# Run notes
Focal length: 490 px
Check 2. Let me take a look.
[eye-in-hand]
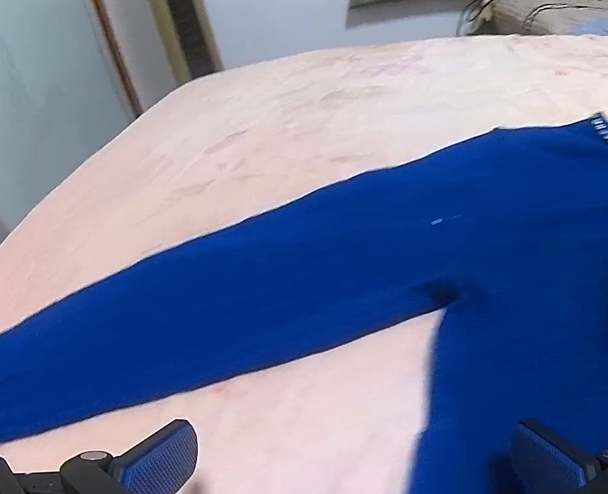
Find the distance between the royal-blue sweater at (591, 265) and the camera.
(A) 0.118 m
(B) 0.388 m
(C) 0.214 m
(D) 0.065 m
C
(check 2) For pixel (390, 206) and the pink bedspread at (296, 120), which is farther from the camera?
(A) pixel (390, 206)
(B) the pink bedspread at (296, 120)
B
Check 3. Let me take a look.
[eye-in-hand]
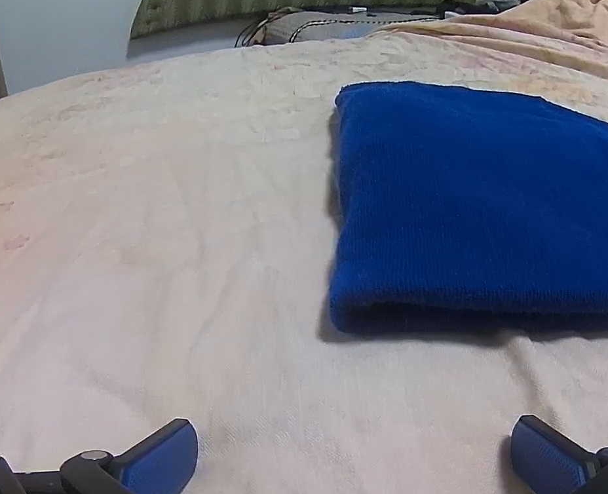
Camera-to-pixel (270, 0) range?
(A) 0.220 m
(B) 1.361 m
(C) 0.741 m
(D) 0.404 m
B
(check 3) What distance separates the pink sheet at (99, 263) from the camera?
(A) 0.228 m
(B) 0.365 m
A
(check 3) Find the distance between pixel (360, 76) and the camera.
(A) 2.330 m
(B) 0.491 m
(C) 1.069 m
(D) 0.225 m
B
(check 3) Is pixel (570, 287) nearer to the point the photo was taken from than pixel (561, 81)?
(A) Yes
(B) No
A
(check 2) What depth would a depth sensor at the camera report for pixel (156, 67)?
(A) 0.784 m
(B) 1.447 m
B
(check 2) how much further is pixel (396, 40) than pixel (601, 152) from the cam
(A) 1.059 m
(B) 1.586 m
A
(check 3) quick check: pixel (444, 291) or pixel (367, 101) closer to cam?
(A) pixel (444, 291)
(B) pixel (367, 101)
A
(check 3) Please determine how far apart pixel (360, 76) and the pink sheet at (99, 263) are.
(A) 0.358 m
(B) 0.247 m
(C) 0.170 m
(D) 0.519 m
A
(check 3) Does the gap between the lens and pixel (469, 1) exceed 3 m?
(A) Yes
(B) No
B
